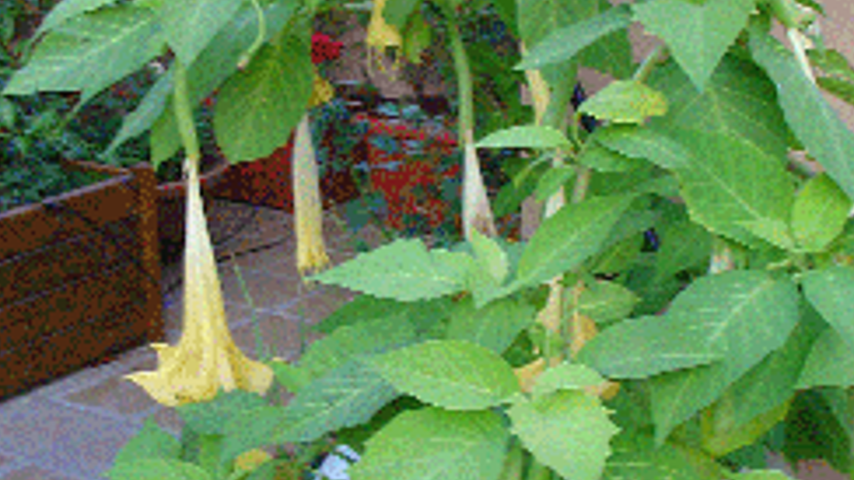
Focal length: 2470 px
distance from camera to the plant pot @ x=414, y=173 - 415 centimetres
